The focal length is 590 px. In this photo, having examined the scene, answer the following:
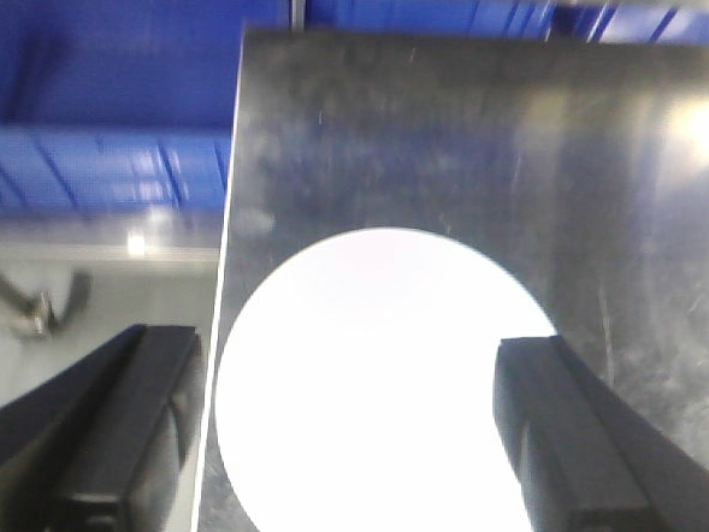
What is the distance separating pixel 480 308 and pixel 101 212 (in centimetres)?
62.9

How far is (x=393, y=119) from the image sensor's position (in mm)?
410

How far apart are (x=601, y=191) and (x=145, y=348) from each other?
35.5 centimetres

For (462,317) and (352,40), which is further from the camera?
(352,40)

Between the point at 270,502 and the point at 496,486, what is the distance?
0.111m

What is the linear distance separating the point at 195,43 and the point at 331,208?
69.8cm

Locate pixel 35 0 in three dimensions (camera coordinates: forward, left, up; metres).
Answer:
(0.860, 0.471, 0.392)

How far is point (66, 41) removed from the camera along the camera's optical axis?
3.050 feet

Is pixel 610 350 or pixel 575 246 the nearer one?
pixel 610 350

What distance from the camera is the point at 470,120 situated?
414 millimetres

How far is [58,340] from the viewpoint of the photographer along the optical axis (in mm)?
1164

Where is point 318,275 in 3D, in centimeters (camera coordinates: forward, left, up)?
(35.3, 2.1, -0.5)

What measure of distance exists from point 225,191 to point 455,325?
51.1 centimetres

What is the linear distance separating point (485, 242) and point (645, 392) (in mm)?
120

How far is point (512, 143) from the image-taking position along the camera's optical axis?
407mm

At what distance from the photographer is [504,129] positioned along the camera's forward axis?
41.3cm

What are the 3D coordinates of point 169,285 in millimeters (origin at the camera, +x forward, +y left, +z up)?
(1230, 382, -41)

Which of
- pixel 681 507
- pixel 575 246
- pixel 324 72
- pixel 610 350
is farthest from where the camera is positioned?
pixel 324 72

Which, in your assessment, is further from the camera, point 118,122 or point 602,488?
point 118,122

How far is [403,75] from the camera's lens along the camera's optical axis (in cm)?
42.7

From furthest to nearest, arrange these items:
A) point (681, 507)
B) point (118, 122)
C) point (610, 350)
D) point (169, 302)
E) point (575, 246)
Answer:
point (169, 302), point (118, 122), point (575, 246), point (610, 350), point (681, 507)

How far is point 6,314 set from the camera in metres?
1.034

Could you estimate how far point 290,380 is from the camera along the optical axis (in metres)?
0.326
